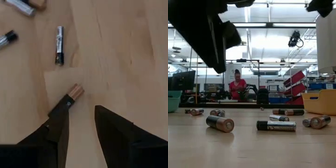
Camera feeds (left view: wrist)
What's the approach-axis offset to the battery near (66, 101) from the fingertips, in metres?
0.058 m

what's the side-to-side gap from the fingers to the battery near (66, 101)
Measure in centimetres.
1.2 cm to the left

